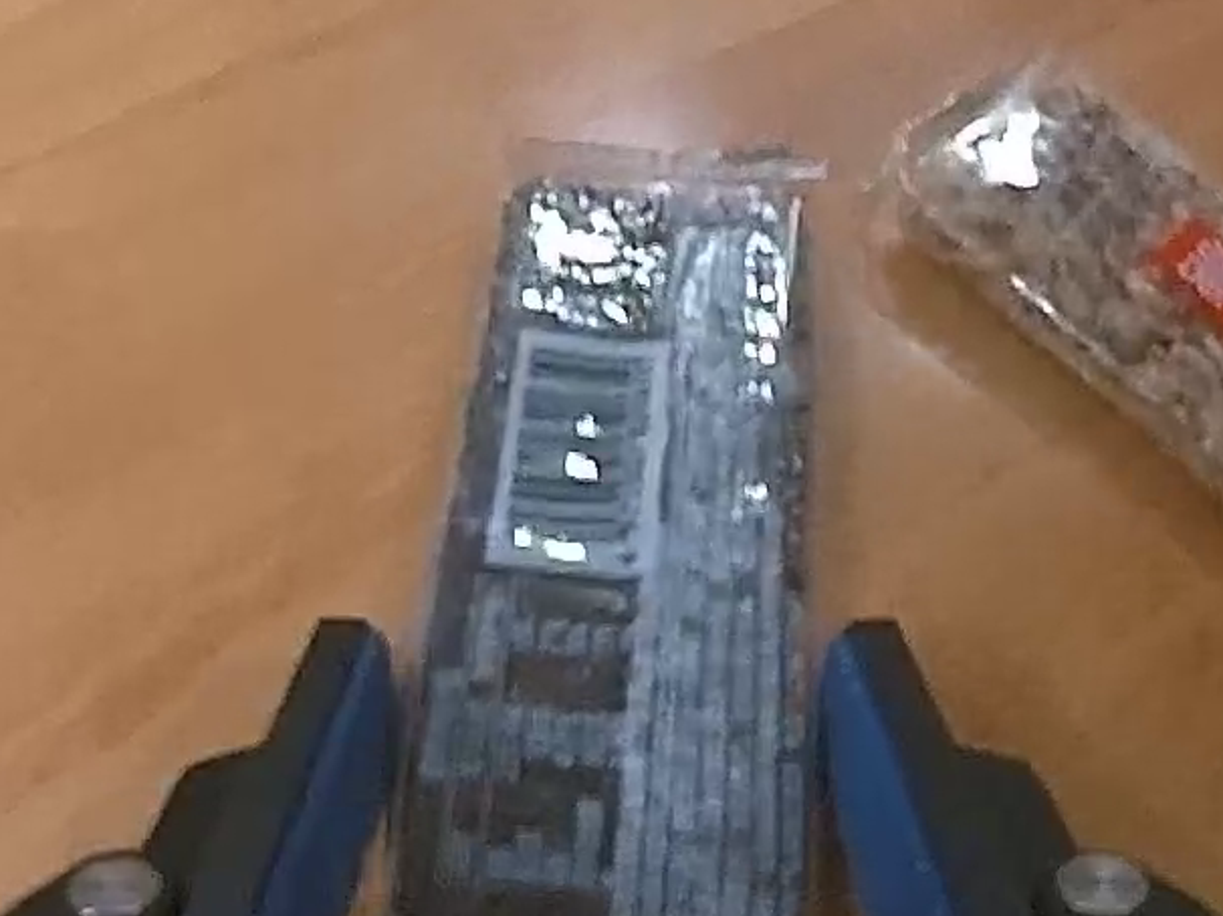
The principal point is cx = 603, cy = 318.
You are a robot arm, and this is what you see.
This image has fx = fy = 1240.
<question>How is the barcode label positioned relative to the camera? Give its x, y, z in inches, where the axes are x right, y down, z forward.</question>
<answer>(-0.1, 0.5, 5.4)</answer>
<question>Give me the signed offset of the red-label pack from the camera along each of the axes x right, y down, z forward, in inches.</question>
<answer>(3.0, 0.1, 5.6)</answer>
